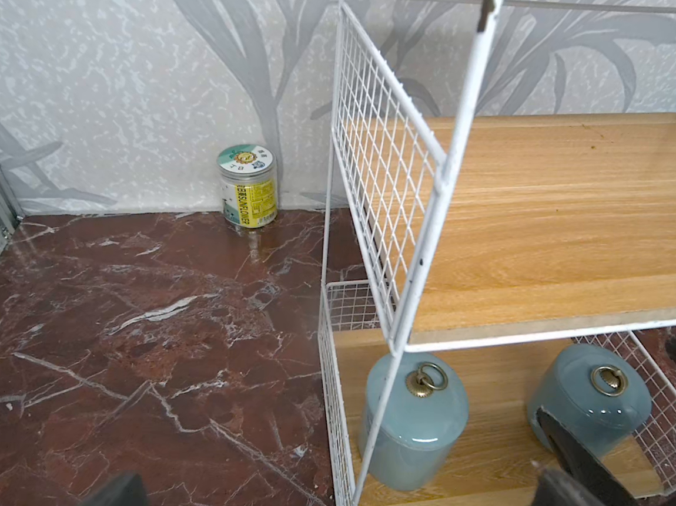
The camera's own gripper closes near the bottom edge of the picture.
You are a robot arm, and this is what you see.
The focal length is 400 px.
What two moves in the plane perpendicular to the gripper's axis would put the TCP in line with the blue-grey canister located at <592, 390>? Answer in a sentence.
Shift 8.2 inches to the right and 5.6 inches down.
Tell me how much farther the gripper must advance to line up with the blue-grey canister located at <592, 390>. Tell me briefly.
The blue-grey canister located at <592, 390>: 7.2 inches.
